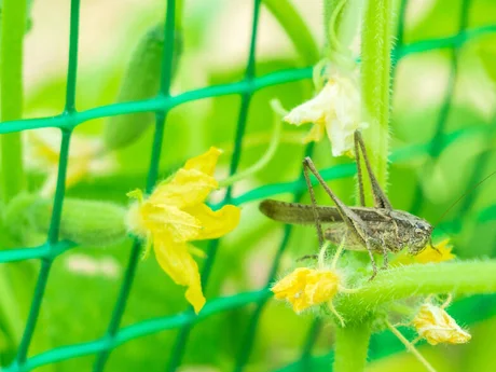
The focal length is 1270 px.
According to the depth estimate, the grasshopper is 26.9 cm from the camera.
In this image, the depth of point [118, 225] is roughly 27.7 cm.
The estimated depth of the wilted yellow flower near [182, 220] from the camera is 26.5 cm.
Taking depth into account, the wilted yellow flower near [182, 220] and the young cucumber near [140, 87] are 4.5 cm apart.
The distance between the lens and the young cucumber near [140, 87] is 29.5 cm.
